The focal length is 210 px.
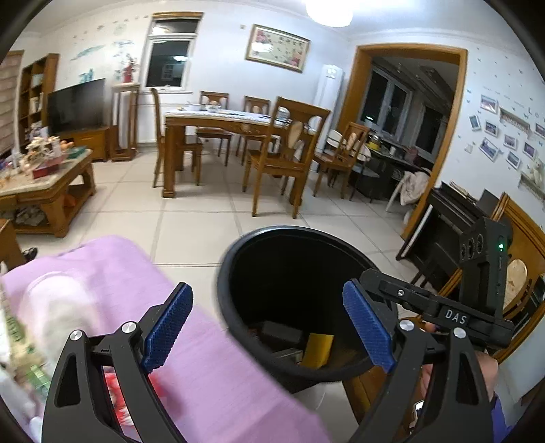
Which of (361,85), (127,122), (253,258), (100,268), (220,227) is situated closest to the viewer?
(100,268)

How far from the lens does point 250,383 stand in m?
0.166

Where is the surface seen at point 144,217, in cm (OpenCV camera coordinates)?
(-103.4, -8.7, 157.3)

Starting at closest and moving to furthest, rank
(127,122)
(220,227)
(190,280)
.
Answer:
(190,280)
(220,227)
(127,122)

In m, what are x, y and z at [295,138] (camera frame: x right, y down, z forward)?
(0.233, -0.746, 1.634)

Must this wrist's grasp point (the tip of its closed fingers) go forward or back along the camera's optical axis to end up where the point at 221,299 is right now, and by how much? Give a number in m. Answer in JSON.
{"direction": "forward", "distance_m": 0.114}

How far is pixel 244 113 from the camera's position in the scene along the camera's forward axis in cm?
200.6

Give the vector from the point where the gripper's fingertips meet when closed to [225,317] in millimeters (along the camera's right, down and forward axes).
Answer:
(-47, 67, 93)

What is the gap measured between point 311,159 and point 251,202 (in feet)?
2.450

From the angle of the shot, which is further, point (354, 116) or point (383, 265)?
point (354, 116)

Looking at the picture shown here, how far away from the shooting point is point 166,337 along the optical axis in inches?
2.96

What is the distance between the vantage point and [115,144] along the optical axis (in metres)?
2.408

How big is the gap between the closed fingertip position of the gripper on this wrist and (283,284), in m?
0.336

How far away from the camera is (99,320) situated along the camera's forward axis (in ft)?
0.569

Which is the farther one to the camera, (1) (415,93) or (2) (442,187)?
(1) (415,93)

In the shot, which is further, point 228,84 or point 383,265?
point 228,84

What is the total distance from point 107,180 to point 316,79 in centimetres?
365.0

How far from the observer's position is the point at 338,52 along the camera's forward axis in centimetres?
271.5

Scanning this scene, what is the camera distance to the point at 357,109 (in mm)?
3216

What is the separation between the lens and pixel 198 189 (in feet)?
7.102

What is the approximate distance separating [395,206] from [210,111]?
3.297 metres

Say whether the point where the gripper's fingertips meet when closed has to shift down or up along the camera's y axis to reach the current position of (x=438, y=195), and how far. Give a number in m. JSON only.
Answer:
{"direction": "up", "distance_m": 0.307}

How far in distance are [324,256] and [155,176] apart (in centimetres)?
216.7

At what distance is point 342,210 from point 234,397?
8.555 feet

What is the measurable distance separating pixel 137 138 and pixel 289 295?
139.70 inches

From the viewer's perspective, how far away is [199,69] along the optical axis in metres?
2.532

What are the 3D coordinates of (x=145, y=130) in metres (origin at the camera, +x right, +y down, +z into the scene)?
(-1.981, -1.587, 2.747)
